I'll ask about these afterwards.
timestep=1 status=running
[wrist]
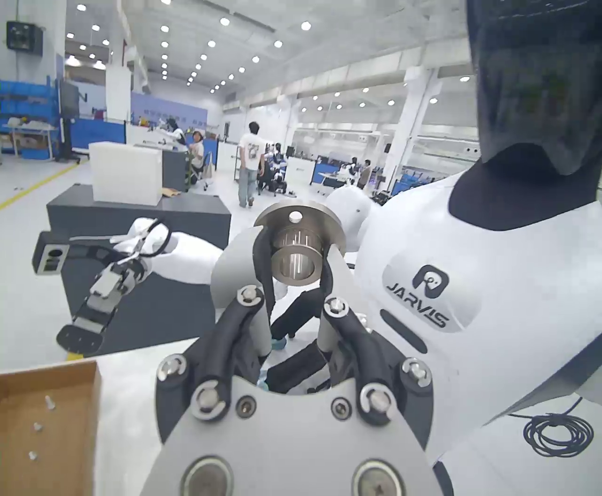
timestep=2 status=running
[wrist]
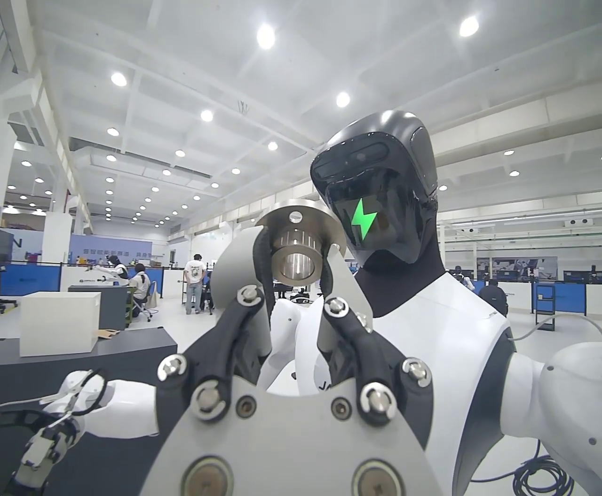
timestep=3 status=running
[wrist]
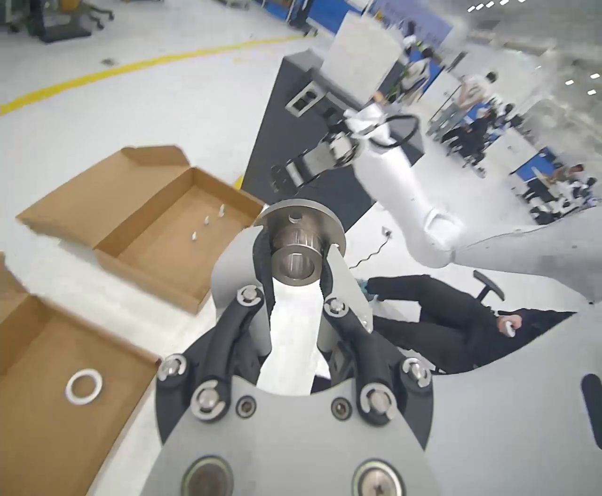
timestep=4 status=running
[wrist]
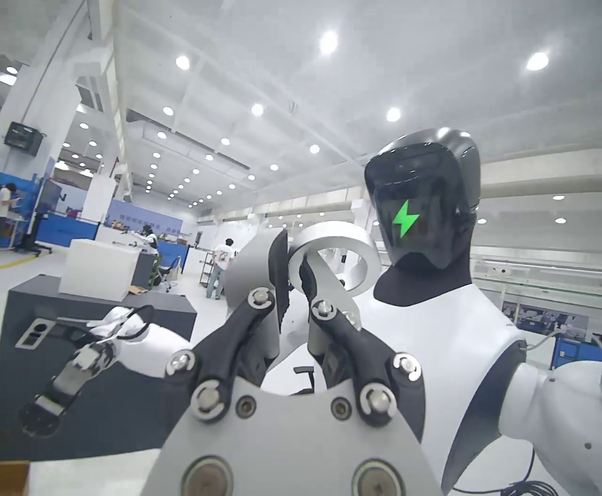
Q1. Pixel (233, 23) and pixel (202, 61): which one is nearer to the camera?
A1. Pixel (233, 23) is closer.

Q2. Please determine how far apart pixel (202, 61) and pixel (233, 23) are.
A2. ~3.4 feet

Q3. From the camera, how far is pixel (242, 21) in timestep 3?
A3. 12.7 feet.

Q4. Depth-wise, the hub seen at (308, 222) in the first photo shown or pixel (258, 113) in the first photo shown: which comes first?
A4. The hub seen at (308, 222) in the first photo shown is the nearer one.

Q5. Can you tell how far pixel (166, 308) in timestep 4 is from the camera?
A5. 3.6 feet from the camera.

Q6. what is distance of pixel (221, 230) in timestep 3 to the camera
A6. Somewhere near 1.9 feet.

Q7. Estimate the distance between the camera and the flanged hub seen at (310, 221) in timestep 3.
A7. About 0.4 feet from the camera.

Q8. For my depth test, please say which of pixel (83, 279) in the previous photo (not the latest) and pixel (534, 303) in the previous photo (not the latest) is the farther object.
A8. Pixel (534, 303) in the previous photo (not the latest) is more distant.

